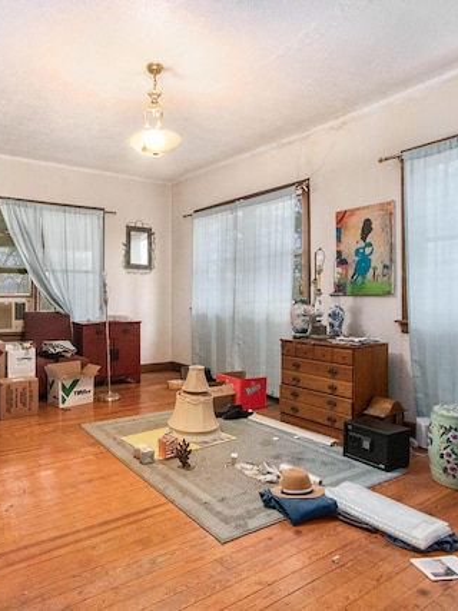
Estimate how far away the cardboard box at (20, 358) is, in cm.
409.8
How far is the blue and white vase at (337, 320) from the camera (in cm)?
360.2
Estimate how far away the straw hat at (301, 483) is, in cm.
230.5
